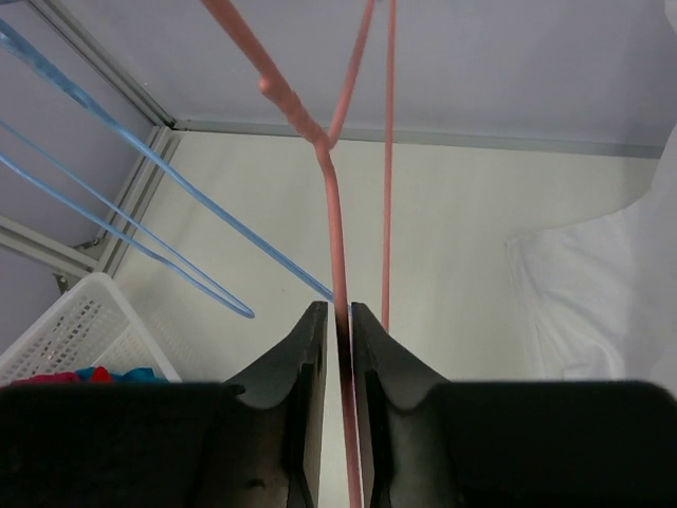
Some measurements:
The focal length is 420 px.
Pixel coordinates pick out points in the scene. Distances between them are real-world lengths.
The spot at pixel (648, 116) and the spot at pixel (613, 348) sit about 29.0 cm from each other.
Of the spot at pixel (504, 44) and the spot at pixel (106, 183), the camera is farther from the spot at pixel (106, 183).
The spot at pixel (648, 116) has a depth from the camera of 50.6 cm.
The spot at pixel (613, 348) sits 45.5 cm from the camera.
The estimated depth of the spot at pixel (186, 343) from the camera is 62.8 cm.
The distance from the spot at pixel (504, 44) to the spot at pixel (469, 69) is 5.6 cm.
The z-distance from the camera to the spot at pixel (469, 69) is 52.5 cm.
